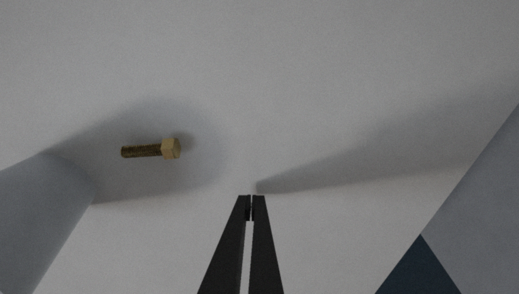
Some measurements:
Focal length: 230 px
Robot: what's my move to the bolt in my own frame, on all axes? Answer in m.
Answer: left by 0.061; up by 0.040; back by 0.002
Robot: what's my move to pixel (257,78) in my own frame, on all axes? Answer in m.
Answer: right by 0.004; up by 0.081; forward by 0.006
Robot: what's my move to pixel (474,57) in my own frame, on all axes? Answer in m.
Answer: right by 0.114; up by 0.091; forward by 0.007
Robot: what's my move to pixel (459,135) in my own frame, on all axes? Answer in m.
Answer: right by 0.125; up by 0.047; forward by 0.008
